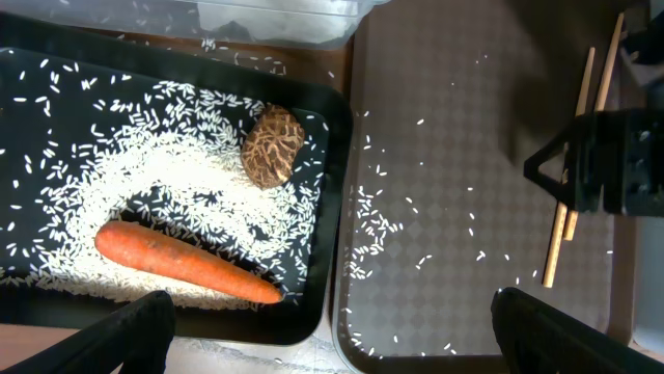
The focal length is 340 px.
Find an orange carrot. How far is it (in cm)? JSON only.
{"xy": [130, 244], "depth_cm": 22.8}
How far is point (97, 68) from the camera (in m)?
0.251
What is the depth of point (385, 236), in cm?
29.0
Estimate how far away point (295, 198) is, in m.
0.277
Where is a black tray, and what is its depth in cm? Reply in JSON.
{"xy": [282, 323], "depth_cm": 26.4}
